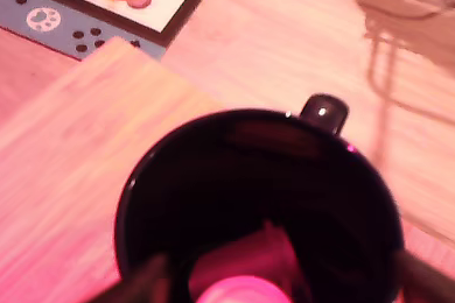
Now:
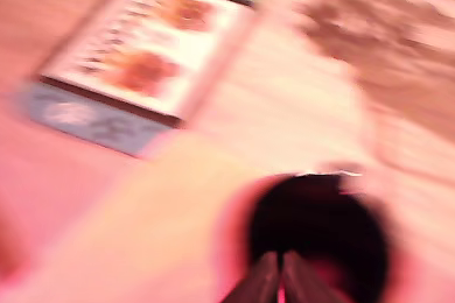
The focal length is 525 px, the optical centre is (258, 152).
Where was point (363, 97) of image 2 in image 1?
[368, 24]
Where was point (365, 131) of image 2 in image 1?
[368, 61]
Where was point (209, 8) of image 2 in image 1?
out of view
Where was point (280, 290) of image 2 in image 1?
on the gripper
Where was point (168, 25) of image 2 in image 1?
out of view
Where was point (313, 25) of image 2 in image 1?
out of view
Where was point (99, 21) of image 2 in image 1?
out of view
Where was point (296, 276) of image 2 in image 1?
on the gripper
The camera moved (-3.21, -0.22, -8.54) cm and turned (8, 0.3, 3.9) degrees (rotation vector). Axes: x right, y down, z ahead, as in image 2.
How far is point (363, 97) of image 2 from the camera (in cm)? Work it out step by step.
Match in image 1: (368, 24)
Lens distortion: small
With the camera's turn undone = (368, 24) rotated by (-8, -0.3, -3.9) degrees = (356, 93)
Shift in x = 356 − 363 = -7 px, too small to triangulate
Depth ≈ 157.0 cm
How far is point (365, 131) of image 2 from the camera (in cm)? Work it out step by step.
Match in image 1: (368, 61)
Lens distortion: small
With the camera's turn undone = (368, 61) rotated by (-8, -0.3, -3.9) degrees = (360, 128)
Shift in x = 360 − 365 = -5 px, too small to triangulate
Depth ≈ 148.0 cm
